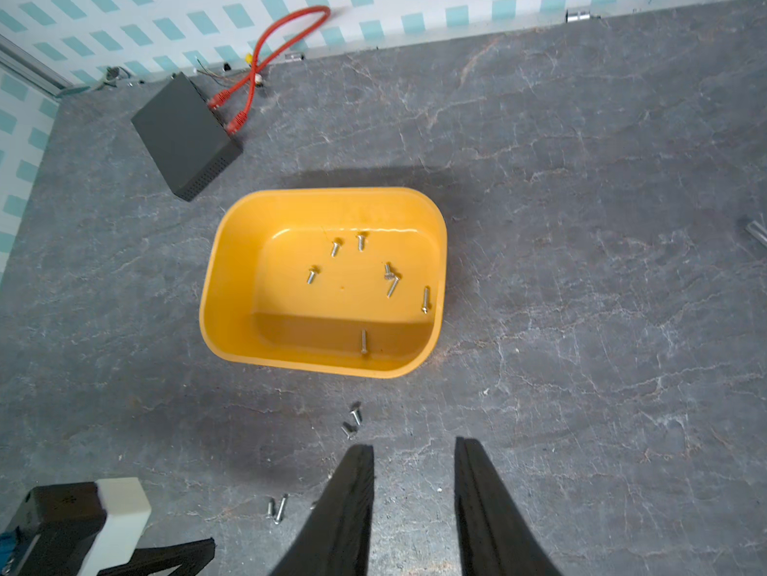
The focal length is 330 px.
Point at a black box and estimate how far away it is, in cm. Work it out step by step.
Location: (191, 149)
Endpoints: (153, 160), (214, 115)
Apparent size = sqrt((214 - 153)**2 + (160 - 115)**2) = 76 px
Actual size ~ 10.2 cm
Depth = focal length * actual size / apparent size = 330 * 10.2 / 76 = 44.3 cm
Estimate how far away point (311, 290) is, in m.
0.377
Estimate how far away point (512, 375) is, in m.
0.316
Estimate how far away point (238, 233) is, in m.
0.362
